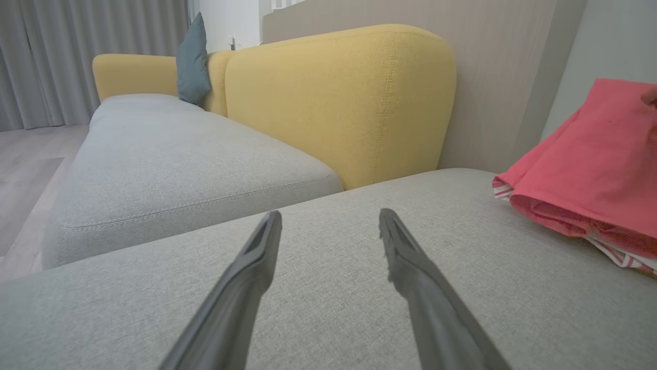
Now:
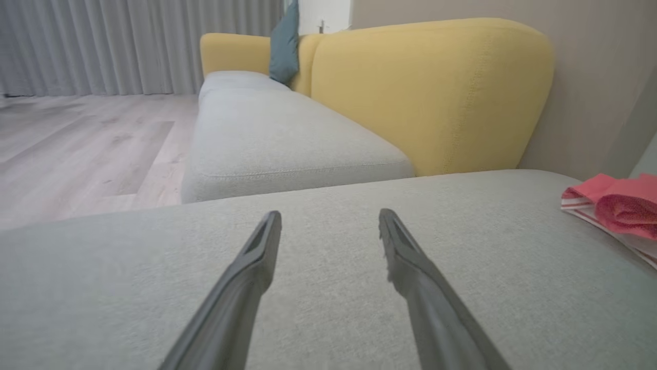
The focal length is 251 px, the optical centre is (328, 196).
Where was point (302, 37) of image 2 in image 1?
[210, 54]
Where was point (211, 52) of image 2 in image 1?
[106, 76]
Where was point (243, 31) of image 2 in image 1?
[146, 51]
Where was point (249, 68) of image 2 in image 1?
[156, 90]
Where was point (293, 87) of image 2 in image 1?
[207, 107]
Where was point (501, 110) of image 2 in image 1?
[416, 113]
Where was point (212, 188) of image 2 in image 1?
[78, 243]
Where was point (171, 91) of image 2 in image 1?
[62, 123]
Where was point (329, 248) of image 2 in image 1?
hidden
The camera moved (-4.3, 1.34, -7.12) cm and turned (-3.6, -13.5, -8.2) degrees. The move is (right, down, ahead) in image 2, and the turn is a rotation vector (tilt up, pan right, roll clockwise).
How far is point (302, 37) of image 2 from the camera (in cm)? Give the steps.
In image 1: (210, 54)
Lens distortion: small
Without the rotation = (210, 54) rotated by (3.6, 13.5, 8.2) degrees = (294, 32)
Shift in x = 294 - 302 = -8 px, too small to triangulate
Depth ≈ 165.1 cm
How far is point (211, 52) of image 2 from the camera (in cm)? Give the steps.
In image 1: (106, 76)
Lens distortion: too large to triangulate
Depth ≈ 230.4 cm
